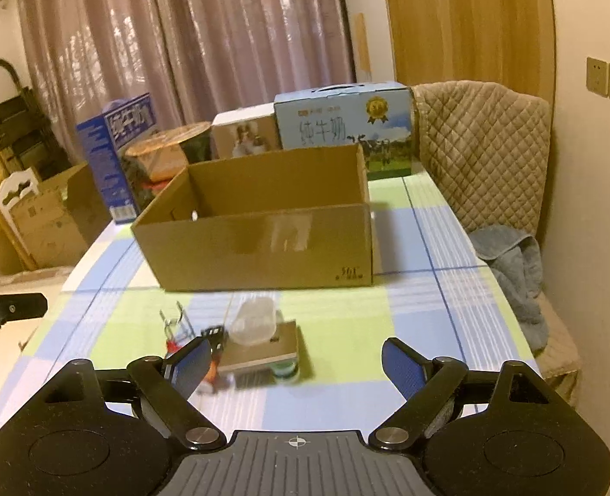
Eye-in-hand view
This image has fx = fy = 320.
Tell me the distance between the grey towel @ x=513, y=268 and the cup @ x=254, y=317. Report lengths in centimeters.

About 68.2 cm, straight-line.

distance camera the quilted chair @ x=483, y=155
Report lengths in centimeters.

Around 71.3 cm.

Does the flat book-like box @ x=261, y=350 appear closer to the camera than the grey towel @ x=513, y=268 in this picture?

Yes

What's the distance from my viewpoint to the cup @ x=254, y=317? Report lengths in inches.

14.6 in, roughly.

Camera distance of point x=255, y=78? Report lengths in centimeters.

Looks like 141.1 cm.

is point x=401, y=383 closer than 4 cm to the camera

No

